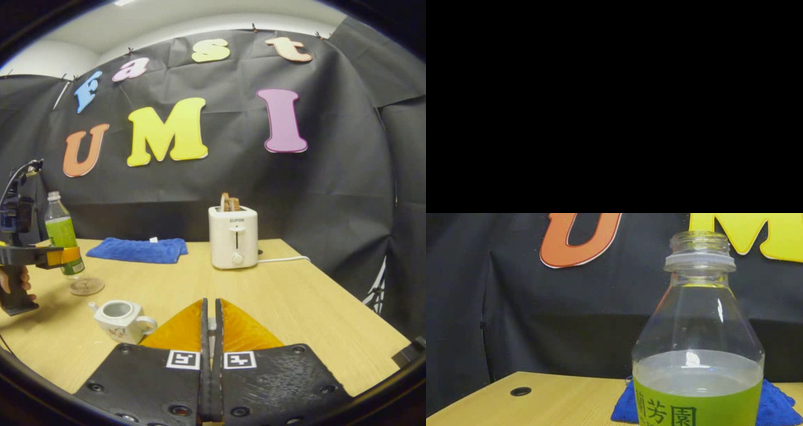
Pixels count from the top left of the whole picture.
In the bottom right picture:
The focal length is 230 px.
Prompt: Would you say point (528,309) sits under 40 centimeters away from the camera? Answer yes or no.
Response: No.

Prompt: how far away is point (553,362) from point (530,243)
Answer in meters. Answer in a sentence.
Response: As the crow flies, point (530,243) to point (553,362) is 0.424 meters.

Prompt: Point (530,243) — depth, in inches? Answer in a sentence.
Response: In this image, the depth of point (530,243) is roughly 25.5 inches.

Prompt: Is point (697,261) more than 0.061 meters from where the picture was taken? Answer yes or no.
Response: Yes.

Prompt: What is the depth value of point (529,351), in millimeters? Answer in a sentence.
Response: The depth of point (529,351) is 636 millimeters.

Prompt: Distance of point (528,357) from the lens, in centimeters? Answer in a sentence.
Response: Measured from the camera, point (528,357) is 64.0 centimeters away.

